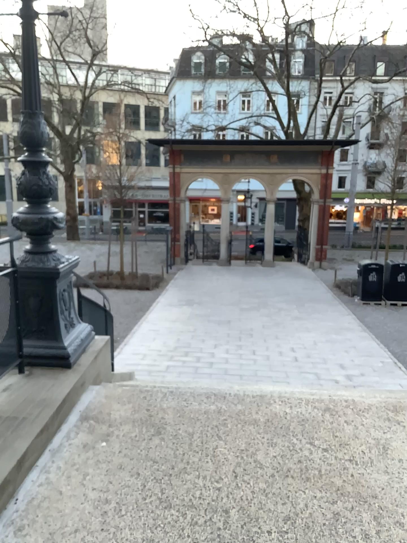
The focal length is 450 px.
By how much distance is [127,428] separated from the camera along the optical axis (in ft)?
9.53

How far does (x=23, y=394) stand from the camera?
117 inches

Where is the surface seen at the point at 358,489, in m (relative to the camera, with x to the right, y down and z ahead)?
(0.81, 1.16, 2.36)

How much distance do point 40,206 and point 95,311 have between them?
166 centimetres

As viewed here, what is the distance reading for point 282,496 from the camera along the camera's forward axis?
91.2 inches

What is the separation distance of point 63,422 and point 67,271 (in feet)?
4.02

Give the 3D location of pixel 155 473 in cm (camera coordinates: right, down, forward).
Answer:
(-26, 113, 247)

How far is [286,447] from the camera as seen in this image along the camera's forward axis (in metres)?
2.73

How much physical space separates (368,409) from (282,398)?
60cm

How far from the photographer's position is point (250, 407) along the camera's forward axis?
3.20 metres

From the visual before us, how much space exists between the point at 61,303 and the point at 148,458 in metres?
1.49

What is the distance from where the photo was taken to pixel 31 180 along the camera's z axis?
11.1 ft

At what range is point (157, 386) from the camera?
3479 millimetres

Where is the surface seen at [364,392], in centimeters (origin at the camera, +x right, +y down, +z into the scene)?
(124, 97, 348)

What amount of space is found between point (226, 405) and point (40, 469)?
4.25 feet

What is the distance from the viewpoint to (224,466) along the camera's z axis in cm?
254

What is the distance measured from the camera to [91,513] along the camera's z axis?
218cm

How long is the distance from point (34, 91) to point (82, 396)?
7.39 ft
